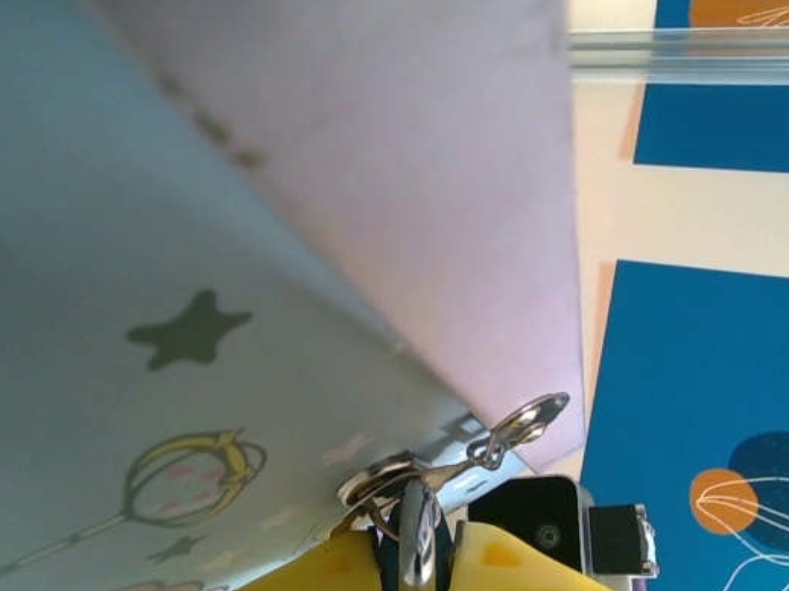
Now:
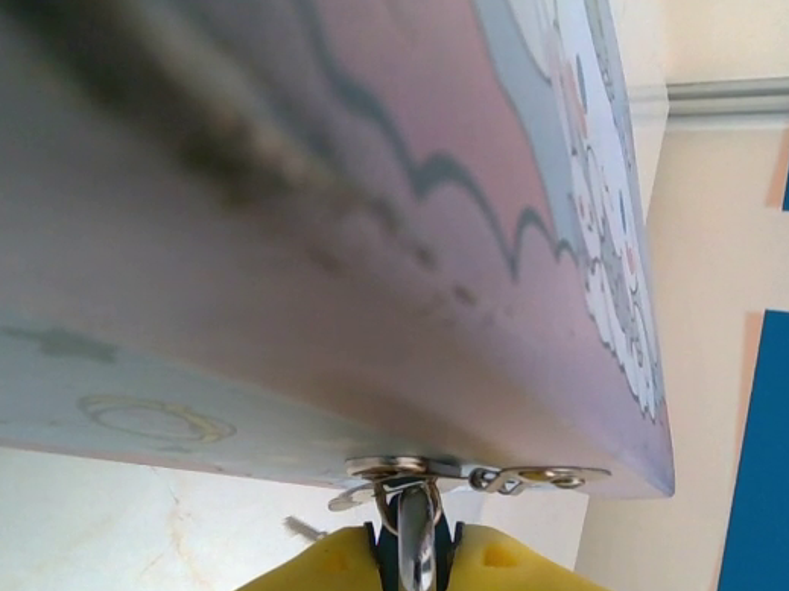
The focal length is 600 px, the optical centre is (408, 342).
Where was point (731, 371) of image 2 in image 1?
[587, 319]
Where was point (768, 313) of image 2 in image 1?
[619, 263]
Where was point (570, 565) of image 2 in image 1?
hidden
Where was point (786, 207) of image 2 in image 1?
[636, 160]
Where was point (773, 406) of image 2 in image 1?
[622, 351]
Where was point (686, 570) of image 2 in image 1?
hidden
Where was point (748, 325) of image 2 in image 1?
[602, 276]
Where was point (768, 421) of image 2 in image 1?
[618, 365]
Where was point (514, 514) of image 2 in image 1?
hidden
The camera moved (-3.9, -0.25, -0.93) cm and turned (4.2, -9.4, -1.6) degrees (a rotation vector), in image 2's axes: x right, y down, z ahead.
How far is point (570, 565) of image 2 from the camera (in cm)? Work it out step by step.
Match in image 1: hidden, so can't triangulate
Estimated depth ≈ 56.6 cm
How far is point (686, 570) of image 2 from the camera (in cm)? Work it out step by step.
Match in image 1: hidden, so can't triangulate
Estimated depth ≈ 58.2 cm
